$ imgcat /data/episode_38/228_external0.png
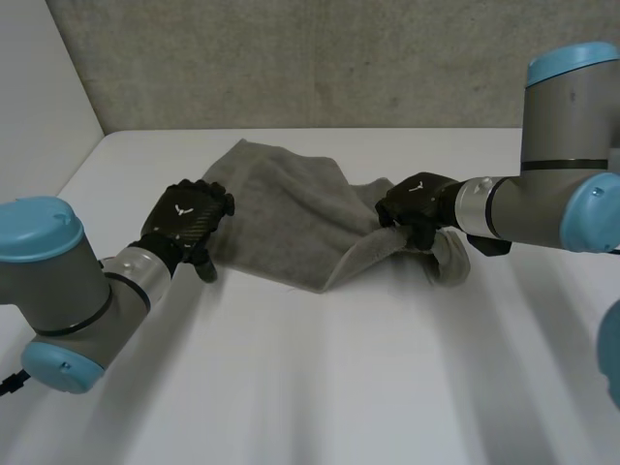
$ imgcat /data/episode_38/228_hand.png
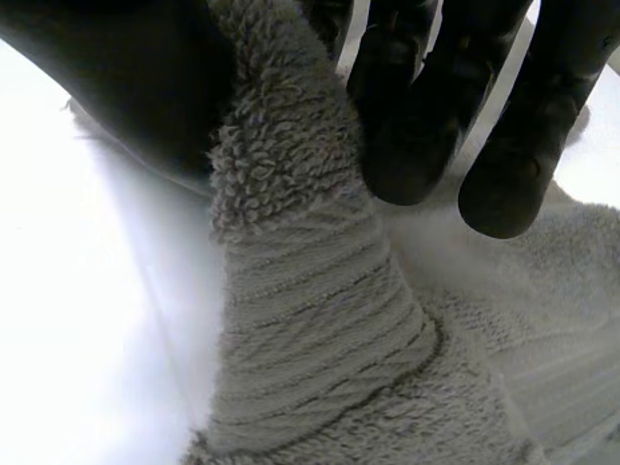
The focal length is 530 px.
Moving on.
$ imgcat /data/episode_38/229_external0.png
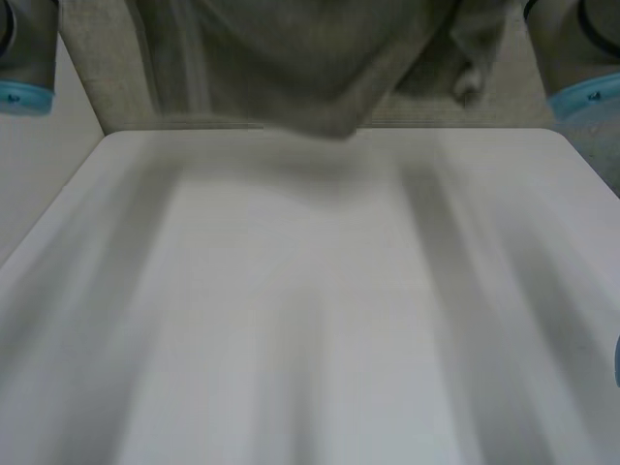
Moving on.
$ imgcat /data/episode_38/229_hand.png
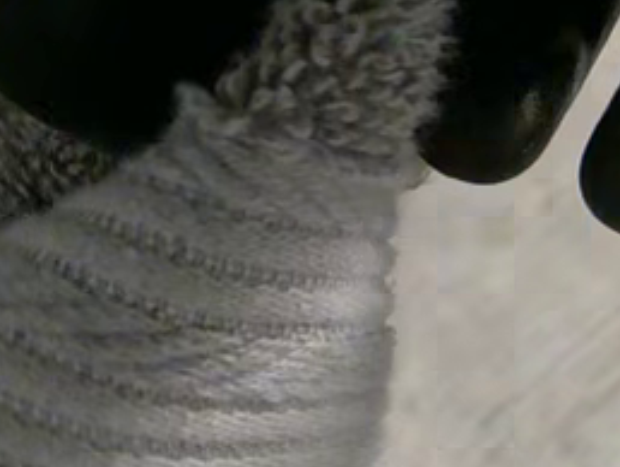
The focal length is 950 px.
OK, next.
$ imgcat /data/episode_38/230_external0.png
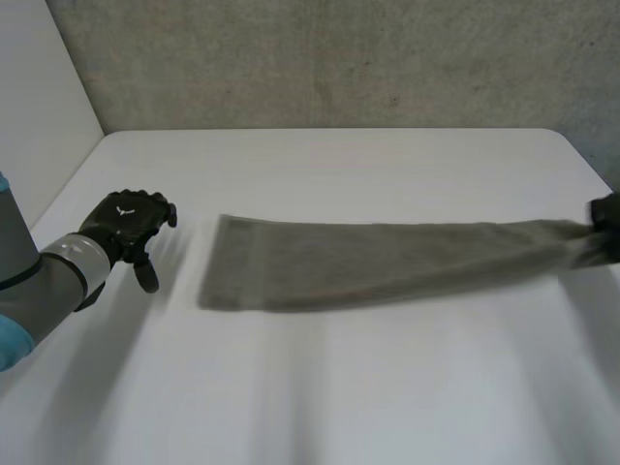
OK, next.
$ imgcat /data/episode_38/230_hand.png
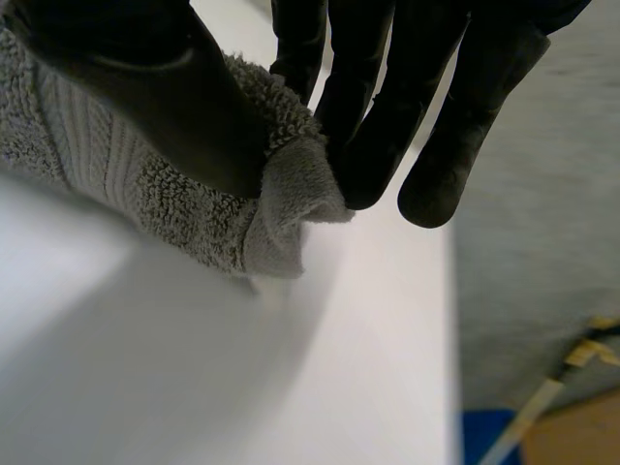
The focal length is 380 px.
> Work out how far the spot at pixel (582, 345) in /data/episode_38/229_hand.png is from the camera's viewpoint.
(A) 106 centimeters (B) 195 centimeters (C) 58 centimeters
C
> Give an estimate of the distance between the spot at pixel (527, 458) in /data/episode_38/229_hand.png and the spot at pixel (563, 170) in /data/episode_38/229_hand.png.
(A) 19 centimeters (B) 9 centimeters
A
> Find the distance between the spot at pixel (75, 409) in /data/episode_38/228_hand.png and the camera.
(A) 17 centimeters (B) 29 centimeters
A
